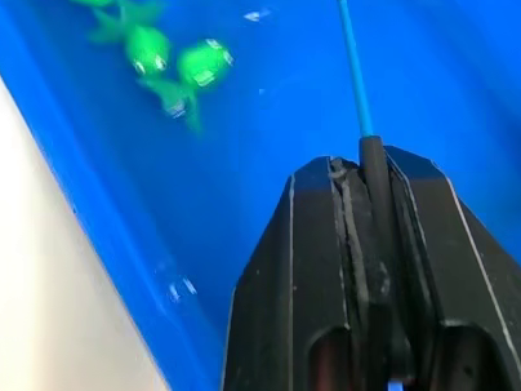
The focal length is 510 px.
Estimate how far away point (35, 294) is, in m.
0.179
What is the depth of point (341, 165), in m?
0.085
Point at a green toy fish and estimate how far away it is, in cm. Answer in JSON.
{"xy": [205, 63], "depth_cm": 20.0}
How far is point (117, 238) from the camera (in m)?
0.149
